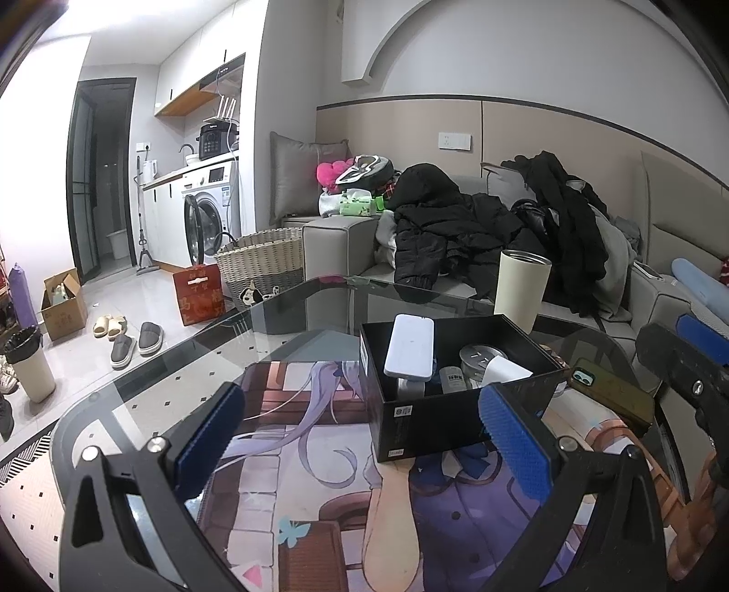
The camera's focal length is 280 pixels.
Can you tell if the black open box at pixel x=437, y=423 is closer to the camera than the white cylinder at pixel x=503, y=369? Yes.
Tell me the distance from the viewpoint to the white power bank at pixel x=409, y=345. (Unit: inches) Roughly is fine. I'd say 10 in.
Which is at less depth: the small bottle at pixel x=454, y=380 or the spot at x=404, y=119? That would be the small bottle at pixel x=454, y=380.
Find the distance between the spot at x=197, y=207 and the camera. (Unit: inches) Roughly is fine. I'd estimate 50 in.
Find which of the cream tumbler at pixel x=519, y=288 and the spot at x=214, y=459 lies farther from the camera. The cream tumbler at pixel x=519, y=288 is more distant.
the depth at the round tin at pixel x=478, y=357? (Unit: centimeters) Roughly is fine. 29 cm or so.
